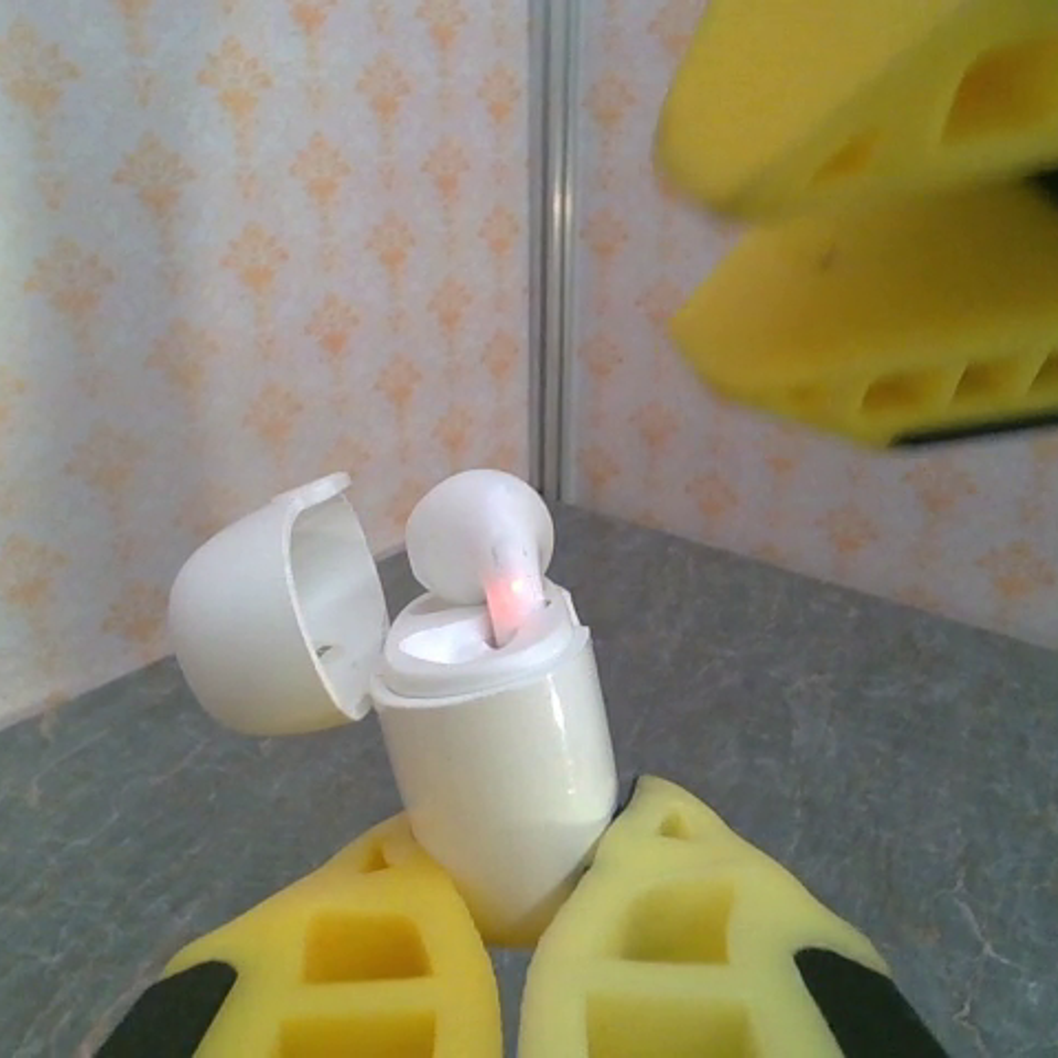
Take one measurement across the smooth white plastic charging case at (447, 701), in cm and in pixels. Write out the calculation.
Physical size ≈ 4.2 cm
Endpoints: (231, 525), (604, 828)
Size in pixels = √((604 − 231)² + (828 − 525)²) = 481 px
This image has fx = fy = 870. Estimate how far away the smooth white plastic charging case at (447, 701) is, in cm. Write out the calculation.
Depth = focal length × physical size / size in pixels = 870 × 4.2 / 481 = 7.6 cm
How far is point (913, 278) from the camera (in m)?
0.12
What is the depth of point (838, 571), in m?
0.83
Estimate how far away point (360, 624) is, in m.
0.09
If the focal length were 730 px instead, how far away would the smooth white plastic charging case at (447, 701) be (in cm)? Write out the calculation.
Depth = focal length × physical size / size in pixels = 730 × 4.2 / 481 = 6.4 cm
